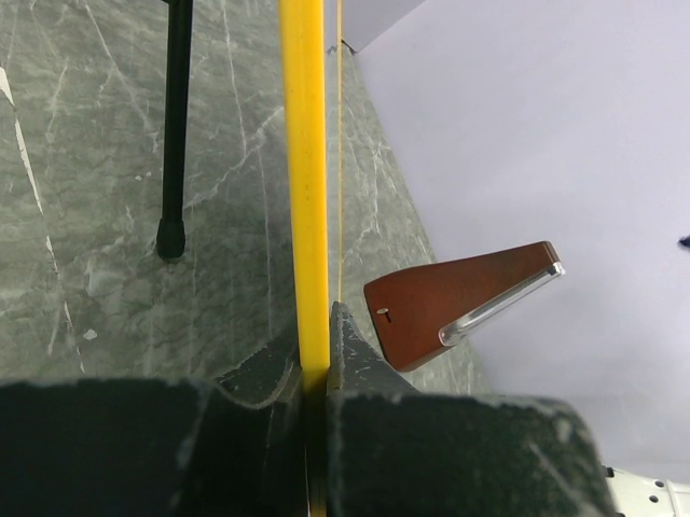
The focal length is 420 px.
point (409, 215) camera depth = 71.2 cm
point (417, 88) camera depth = 77.6 cm
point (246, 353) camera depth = 31.9 cm
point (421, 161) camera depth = 78.1 cm
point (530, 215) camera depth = 68.8 cm
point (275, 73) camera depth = 52.7 cm
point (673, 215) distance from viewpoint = 59.1 cm
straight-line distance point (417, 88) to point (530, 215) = 31.0 cm
